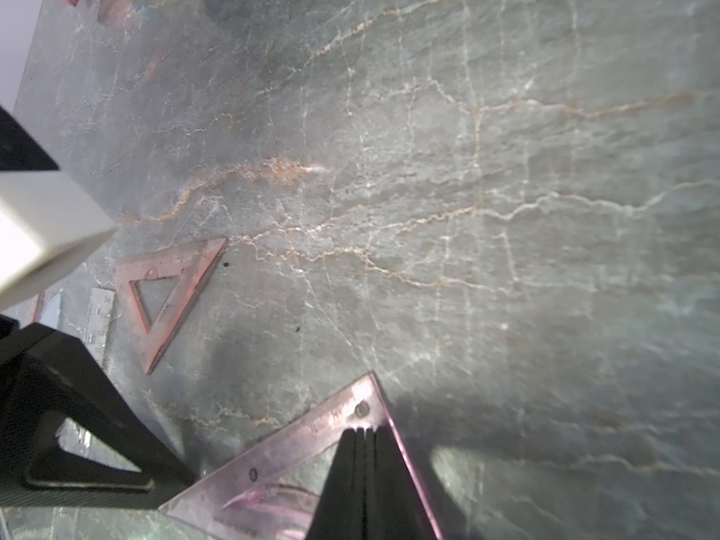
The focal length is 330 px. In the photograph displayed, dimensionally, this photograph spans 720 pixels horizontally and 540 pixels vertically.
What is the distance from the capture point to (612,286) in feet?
0.253

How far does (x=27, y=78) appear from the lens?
42.8cm

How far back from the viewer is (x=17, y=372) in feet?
0.397

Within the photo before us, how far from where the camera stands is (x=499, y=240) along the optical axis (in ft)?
0.299

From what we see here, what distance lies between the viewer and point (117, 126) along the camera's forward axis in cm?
24.3

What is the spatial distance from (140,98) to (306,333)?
216mm

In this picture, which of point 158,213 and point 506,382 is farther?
point 158,213

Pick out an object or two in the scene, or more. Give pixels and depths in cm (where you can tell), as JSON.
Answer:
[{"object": "brownish triangle", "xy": [166, 291], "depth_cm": 17.8}, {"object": "clear straight ruler", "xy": [100, 315]}, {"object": "pinkish-purple triangle ruler", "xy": [290, 467], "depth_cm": 11.9}]

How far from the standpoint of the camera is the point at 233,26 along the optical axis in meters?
0.175

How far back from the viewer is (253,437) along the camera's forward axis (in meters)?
0.132

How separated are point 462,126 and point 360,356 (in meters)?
0.075

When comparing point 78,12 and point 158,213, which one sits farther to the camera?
point 78,12

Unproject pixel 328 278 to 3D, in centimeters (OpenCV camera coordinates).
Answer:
(-1.1, 0.3, 12.1)

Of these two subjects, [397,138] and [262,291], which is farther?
[262,291]

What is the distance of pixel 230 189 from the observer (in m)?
0.158

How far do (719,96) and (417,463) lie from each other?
0.358ft

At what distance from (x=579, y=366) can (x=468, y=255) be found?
3.6cm

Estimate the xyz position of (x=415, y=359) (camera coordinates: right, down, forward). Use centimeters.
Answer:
(1.7, 2.5, 10.0)
